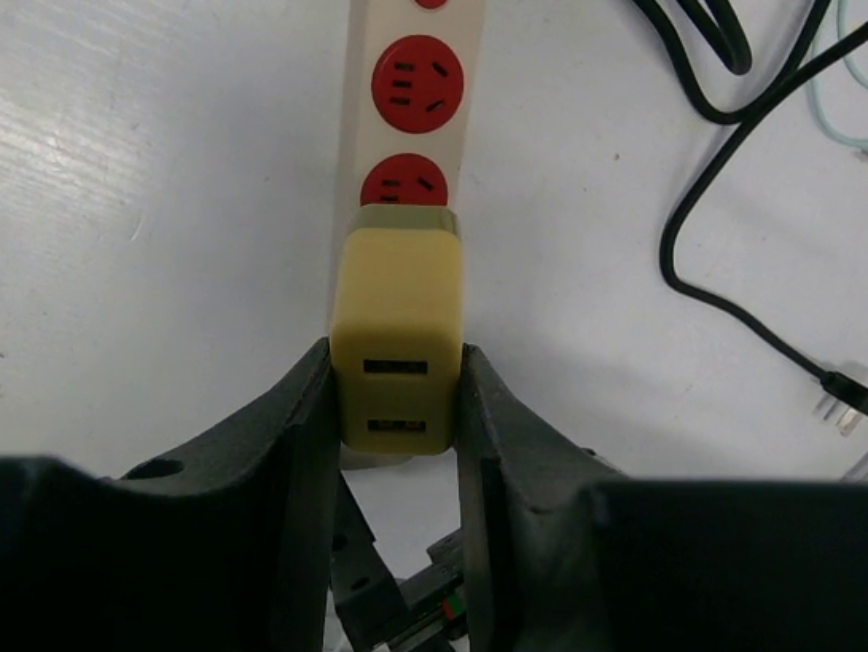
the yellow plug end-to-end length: 5.9 cm.
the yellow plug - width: 2.7 cm.
